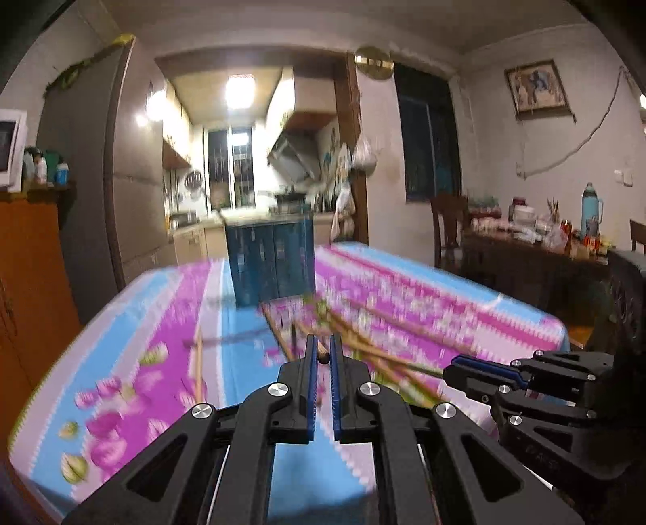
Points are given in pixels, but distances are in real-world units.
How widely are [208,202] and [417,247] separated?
292.1 cm

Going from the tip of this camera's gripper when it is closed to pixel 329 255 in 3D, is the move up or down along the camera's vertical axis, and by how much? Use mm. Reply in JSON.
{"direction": "up", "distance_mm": 95}

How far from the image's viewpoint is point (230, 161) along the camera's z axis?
130.42 inches

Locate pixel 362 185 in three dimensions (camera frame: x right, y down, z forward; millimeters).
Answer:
(286, -628, 1645)

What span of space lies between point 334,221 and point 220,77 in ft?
6.42

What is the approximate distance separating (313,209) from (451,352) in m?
2.20

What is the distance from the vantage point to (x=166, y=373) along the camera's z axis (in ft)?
0.74

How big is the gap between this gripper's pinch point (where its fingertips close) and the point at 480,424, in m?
0.15

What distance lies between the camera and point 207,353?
10.65 inches

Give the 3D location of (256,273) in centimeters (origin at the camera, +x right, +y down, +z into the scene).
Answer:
(-10.6, -0.2, 39.2)

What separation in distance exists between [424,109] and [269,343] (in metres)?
2.36

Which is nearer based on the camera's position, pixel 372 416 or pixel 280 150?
pixel 372 416

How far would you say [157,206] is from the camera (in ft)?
3.50

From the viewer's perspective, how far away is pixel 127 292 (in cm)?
49.6

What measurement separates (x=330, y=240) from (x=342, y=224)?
0.605 ft

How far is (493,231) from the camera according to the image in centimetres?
111.2

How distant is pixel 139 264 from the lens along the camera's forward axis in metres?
0.85

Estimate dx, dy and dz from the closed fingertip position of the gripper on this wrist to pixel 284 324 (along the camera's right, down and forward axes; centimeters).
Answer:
(-5.3, 3.4, 21.2)

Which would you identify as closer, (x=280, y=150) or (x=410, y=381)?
(x=410, y=381)

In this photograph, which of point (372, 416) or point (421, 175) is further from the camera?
point (421, 175)

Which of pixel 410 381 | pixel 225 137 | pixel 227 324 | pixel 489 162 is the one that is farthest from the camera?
pixel 225 137

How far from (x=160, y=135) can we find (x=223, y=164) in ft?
8.19

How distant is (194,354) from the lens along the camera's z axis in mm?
267

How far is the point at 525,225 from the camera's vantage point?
3.115 ft

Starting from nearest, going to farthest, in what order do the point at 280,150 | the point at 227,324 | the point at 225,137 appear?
1. the point at 227,324
2. the point at 280,150
3. the point at 225,137

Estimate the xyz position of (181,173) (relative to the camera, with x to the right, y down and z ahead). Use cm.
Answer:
(-202.7, -145.9, 295.5)

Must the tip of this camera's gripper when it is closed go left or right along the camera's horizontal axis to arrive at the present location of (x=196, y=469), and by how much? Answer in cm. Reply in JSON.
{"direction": "left", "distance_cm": 3.2}
